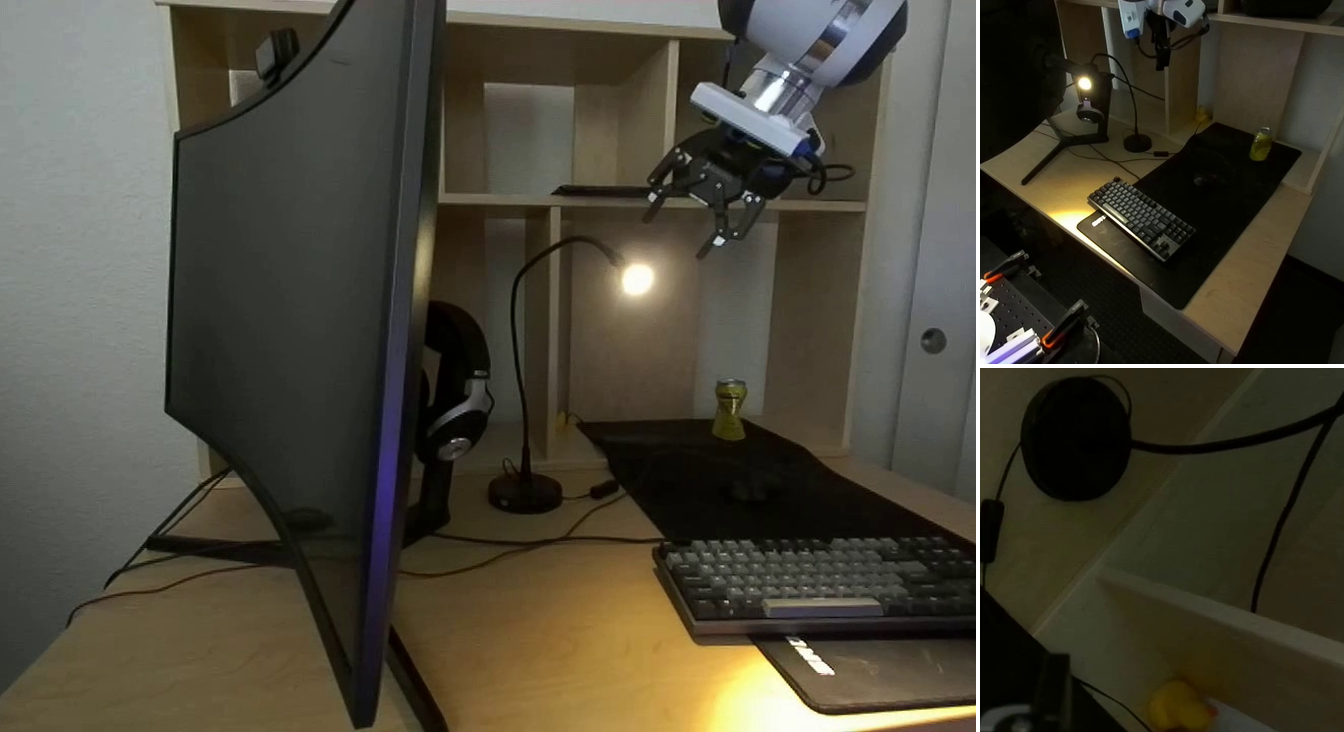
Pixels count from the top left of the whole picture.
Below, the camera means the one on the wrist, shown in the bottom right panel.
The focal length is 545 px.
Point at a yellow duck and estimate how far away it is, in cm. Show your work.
Location: (1180, 707)
Endpoints: (1156, 691), (1198, 731)
Size in the image = √((1198 − 1156)² + (731 − 691)²) = 58 px
True size ≈ 7.1 cm
Distance from the camera = focal length × true size / size in the image = 545 × 7.1 / 58 = 66.7 cm
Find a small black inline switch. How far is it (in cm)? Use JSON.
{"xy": [987, 531], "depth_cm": 51.9}
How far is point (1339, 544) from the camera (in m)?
0.767
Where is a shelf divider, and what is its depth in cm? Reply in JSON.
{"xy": [1279, 641], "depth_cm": 42.9}
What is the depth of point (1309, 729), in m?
0.526
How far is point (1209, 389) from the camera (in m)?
0.626
